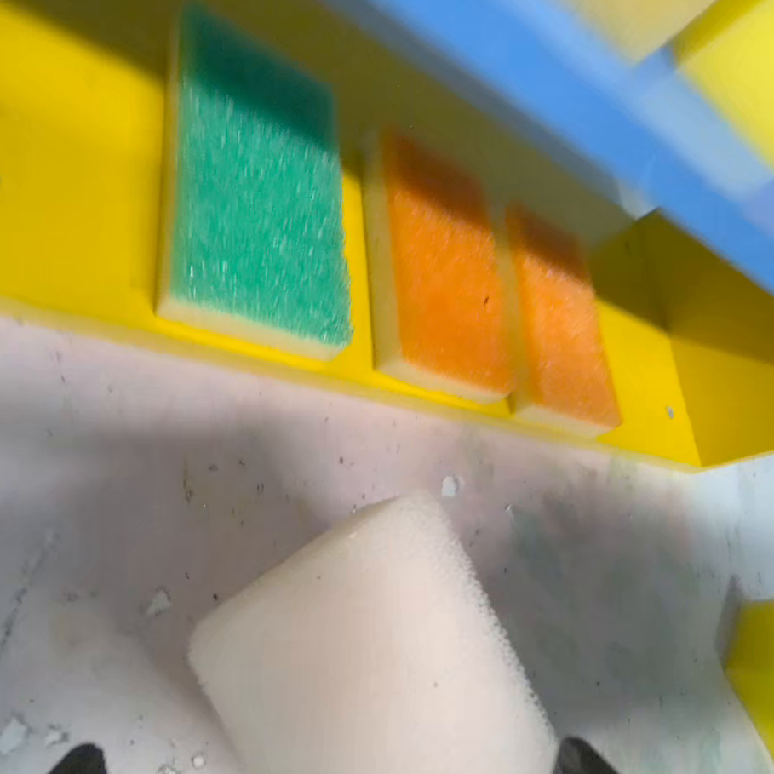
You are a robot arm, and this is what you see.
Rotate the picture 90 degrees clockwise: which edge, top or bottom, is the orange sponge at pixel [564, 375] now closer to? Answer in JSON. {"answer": "bottom"}
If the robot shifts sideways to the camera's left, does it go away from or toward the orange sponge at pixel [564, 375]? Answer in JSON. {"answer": "away from"}
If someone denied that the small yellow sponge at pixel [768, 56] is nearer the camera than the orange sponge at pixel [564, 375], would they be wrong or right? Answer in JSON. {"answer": "wrong"}
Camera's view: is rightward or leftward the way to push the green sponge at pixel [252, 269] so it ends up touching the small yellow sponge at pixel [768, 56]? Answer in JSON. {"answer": "rightward"}
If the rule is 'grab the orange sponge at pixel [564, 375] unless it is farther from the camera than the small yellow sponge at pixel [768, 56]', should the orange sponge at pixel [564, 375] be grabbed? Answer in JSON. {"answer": "no"}
